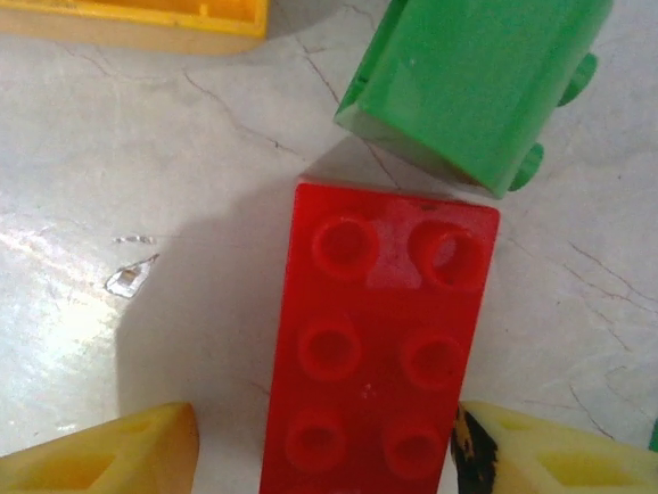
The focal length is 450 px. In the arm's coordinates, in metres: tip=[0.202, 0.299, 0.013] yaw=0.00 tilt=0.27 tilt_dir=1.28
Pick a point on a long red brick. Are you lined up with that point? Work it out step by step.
Long red brick: at (378, 368)
Going straight down, the gripper lands at: (323, 425)
Gap right in the image ≈ 0.009 m
Gap up in the image ≈ 0.019 m
Image right, in the arm's axes = (cos(yaw), sin(yaw)) = (cos(0.00), sin(0.00)) = (1.000, 0.000)
Image up, in the arm's axes = (-sin(yaw), cos(yaw)) = (0.000, 1.000)
Move = gap right × image right + gap up × image up = 0.009 × (1.000, 0.000) + 0.019 × (0.000, 1.000) = (0.009, 0.019) m
New position = tip + move = (0.202, 0.299) + (0.009, 0.019) = (0.211, 0.318) m
Distance to move = √(0.009² + 0.019²) = 0.021 m
Lined up (within 0.02 m)? 0.021 ≥ 0.02, so no
